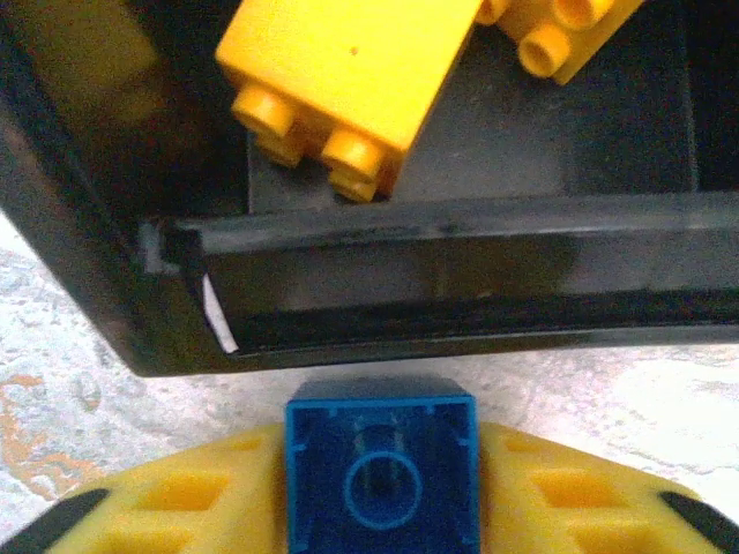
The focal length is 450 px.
- Between point (504,158) and point (626,476), which is at greater depth?
- point (504,158)
- Report the depth value at point (126,491).
- 2.5 in
- depth from camera for the black bin located at (439,271)
- 2.2 in
- Range to point (599,148)?
- 3.9 in
- Point (462,157) is less than 6.4 in from camera, true?
- yes
- What depth does the camera see point (642,368) at?
- 3.9 in
- What's the z-distance of point (315,17) from the camera?
- 2.6 in
